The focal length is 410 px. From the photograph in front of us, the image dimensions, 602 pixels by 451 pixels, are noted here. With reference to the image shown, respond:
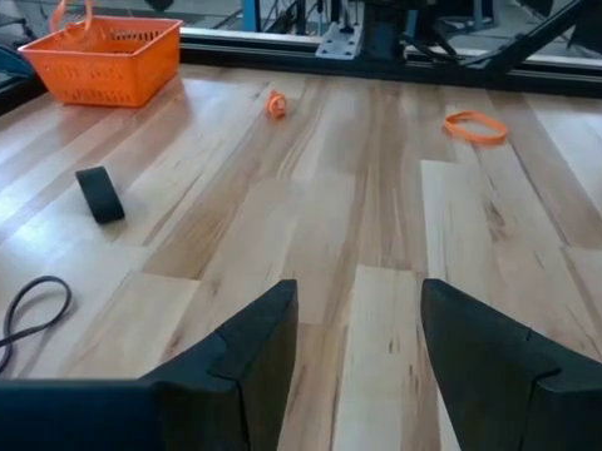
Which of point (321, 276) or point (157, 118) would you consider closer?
point (321, 276)

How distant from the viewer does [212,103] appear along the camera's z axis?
44.6 centimetres

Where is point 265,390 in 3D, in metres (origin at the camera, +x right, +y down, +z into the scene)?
(-0.006, 0.029, 0.071)

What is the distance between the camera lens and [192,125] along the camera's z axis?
40.1 centimetres

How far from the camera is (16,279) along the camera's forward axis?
0.787ft

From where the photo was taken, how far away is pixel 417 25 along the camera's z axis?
1.629ft

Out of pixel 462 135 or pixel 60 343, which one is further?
pixel 462 135

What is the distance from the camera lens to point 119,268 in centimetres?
24.7

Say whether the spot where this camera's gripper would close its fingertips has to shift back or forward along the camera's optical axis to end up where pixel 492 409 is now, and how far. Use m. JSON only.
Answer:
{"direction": "back", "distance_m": 0.040}

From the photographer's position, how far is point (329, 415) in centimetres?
17.4

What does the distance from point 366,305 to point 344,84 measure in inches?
13.80

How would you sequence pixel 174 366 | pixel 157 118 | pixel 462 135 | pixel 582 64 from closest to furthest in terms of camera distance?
pixel 174 366 → pixel 462 135 → pixel 157 118 → pixel 582 64

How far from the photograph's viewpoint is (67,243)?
26.4cm

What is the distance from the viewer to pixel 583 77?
1.561 feet

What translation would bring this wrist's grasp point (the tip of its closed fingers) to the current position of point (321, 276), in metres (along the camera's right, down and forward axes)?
(-0.005, 0.010, 0.132)

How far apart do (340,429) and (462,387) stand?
0.10 meters

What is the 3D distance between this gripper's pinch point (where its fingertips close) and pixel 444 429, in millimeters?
99

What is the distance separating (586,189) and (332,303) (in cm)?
24.4

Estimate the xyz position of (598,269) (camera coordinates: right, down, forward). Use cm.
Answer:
(18.7, 2.8, 24.1)

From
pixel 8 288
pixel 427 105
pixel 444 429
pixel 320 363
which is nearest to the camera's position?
pixel 444 429

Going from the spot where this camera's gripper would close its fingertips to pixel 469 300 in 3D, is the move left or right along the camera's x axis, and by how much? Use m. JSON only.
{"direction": "right", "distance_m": 0.021}

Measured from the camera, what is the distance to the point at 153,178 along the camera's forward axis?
32.6 centimetres

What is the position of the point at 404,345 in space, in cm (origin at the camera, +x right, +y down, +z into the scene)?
(5.3, 6.1, 20.2)

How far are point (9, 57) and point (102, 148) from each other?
186 millimetres

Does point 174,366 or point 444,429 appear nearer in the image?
point 174,366

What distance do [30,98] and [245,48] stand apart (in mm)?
255

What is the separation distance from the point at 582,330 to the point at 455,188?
5.55 inches
